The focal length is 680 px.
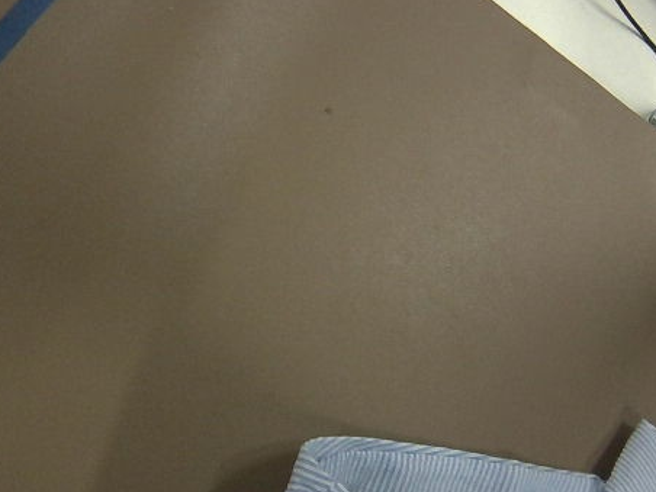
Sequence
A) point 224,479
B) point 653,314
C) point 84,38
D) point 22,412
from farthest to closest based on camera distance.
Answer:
point 653,314, point 84,38, point 224,479, point 22,412

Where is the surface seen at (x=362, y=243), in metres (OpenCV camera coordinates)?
(0.014, -0.001, 0.287)

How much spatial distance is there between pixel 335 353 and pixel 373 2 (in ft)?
0.558

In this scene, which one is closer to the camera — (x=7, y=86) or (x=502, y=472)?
(x=7, y=86)

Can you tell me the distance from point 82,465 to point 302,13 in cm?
21.0

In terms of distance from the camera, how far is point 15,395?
21.5 centimetres

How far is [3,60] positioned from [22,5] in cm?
2.5

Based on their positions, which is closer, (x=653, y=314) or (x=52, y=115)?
(x=52, y=115)

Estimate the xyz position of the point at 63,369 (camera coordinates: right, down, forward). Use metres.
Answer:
(-0.090, 0.042, 0.224)

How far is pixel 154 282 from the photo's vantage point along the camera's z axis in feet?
0.804

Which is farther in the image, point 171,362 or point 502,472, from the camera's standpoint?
point 502,472

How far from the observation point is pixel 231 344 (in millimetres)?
251

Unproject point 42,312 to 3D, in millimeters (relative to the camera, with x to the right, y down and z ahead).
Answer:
(-97, 23, 226)

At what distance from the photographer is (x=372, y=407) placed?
0.881ft

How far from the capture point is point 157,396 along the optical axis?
0.235 metres

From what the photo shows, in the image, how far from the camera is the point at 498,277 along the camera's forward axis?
0.313 metres

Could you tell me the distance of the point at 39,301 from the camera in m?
0.226

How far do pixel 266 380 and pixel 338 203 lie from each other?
8.2cm

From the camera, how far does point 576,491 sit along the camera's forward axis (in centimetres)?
29.9

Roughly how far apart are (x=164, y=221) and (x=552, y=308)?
18.4 cm

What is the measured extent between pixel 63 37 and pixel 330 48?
4.54 inches

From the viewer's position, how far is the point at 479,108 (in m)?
0.336

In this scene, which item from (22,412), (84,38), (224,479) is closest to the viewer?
(22,412)
